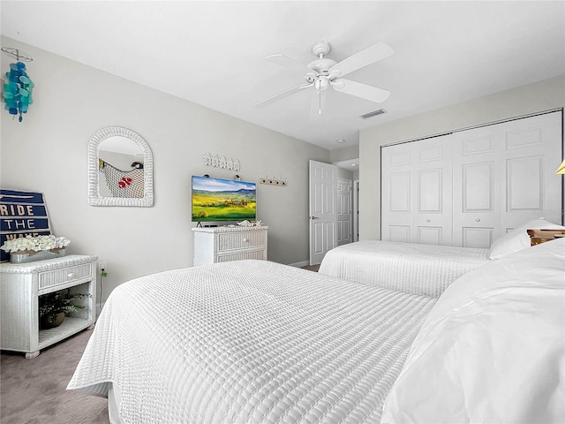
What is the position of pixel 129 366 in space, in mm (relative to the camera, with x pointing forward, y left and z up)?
(950, 577, -580)

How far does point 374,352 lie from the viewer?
707 millimetres

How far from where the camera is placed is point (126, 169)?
2803 millimetres

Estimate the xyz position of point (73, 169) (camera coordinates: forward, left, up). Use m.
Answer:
(2.46, 2.04, 0.42)

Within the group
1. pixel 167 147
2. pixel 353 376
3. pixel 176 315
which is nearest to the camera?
pixel 353 376

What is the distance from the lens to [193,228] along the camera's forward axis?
3357mm

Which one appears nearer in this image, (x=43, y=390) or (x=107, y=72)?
(x=43, y=390)

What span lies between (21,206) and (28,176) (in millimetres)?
285

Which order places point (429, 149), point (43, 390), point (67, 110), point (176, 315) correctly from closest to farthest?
point (176, 315) → point (43, 390) → point (67, 110) → point (429, 149)

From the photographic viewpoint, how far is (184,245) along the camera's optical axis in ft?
10.9

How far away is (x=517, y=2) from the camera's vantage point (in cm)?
177

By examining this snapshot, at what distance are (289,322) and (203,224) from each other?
2811 mm

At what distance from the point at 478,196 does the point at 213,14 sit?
3636 millimetres

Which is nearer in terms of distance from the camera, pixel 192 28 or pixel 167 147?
pixel 192 28

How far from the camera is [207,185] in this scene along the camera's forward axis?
11.1 feet

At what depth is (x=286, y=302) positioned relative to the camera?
42.5 inches

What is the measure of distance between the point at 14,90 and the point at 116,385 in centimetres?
244

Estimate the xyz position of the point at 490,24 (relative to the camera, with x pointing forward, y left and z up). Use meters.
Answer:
(1.97, -1.62, 1.46)

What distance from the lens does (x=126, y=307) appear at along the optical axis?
110 cm

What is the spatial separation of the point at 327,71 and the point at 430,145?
7.90ft

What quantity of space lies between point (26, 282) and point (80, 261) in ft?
1.21

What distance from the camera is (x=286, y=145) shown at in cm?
474

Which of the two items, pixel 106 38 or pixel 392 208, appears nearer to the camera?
pixel 106 38
